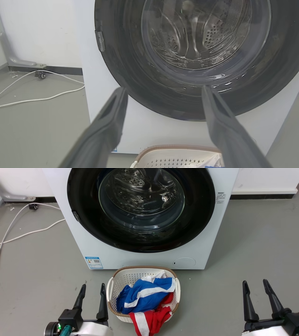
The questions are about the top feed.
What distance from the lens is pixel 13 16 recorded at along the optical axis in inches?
41.91

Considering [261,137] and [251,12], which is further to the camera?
[261,137]

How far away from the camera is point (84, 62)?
50.0cm

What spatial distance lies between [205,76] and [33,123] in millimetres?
761

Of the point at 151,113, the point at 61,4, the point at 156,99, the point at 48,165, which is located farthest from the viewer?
the point at 61,4

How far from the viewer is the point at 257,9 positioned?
0.400m

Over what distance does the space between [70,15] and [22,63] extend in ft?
1.460

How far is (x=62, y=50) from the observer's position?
45.13 inches

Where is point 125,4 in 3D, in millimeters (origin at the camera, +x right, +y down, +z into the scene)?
(-50, -168, 399)

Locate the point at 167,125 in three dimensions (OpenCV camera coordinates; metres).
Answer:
(0.057, 0.132, 0.588)

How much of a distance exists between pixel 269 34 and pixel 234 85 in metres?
0.148

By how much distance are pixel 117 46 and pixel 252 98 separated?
361mm

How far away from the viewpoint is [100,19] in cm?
40.7

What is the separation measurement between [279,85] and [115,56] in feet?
1.343

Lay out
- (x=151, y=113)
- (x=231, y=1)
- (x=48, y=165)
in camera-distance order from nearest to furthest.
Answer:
(x=231, y=1) < (x=151, y=113) < (x=48, y=165)

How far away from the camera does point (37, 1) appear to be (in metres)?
1.005

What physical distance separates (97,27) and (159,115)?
0.299m

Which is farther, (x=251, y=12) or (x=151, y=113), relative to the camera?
(x=151, y=113)

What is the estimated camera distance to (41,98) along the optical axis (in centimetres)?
102.2

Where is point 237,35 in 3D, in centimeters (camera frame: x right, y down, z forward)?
(22.8, -12.7, 45.9)

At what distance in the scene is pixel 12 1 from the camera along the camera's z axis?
1018mm

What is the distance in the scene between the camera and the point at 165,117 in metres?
0.570

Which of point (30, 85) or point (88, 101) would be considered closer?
point (88, 101)
